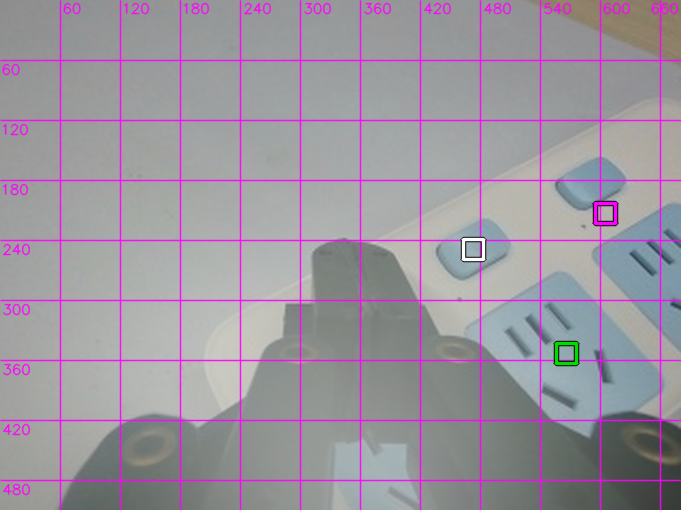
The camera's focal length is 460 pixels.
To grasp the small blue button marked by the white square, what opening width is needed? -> about 0.012 metres
